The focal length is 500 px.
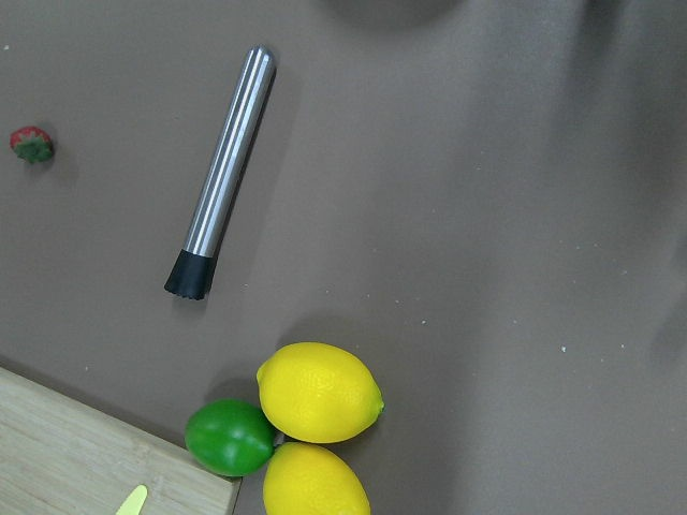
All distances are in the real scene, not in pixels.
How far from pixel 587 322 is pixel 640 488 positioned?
4.52 inches

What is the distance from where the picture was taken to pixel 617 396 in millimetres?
336

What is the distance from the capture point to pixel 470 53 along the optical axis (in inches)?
14.47

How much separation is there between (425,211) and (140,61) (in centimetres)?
28.6

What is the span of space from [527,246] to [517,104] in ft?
0.34

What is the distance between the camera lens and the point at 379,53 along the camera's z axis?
385mm

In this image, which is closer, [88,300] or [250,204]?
[250,204]

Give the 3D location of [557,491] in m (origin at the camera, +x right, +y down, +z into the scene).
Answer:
(0.147, 0.164, 0.343)

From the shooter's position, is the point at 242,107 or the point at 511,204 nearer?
the point at 511,204

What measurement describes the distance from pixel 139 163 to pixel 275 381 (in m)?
0.23

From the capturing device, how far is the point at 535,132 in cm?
35.4

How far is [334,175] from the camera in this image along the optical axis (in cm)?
39.0

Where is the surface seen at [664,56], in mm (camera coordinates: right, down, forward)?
(217, -136, 335)

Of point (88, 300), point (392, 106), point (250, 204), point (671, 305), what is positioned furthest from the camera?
point (88, 300)

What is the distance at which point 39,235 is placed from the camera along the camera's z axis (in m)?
0.46

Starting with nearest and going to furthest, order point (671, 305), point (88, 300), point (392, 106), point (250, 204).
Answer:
point (671, 305), point (392, 106), point (250, 204), point (88, 300)

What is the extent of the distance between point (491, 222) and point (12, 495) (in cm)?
47.2

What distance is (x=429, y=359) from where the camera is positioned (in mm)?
368

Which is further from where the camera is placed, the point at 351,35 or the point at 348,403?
the point at 351,35

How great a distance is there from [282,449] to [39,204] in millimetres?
321

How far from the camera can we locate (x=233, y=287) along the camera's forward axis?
0.41 metres

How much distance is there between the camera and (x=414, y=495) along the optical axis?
367 millimetres

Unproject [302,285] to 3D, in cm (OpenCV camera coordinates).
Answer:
(-3.4, 2.4, 39.4)
